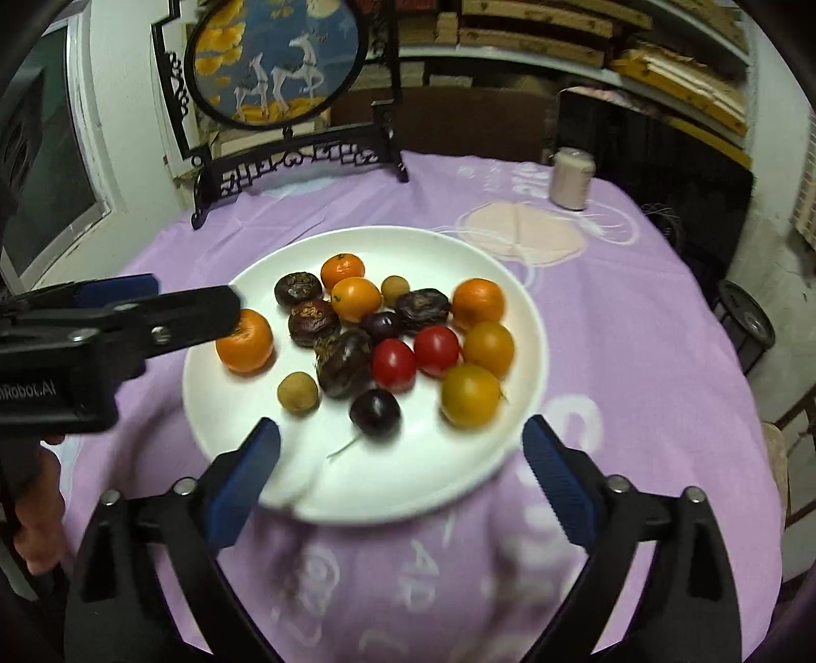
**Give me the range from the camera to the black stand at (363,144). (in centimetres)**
49

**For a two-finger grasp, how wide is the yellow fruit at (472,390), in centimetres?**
3

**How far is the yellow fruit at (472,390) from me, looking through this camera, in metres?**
0.16

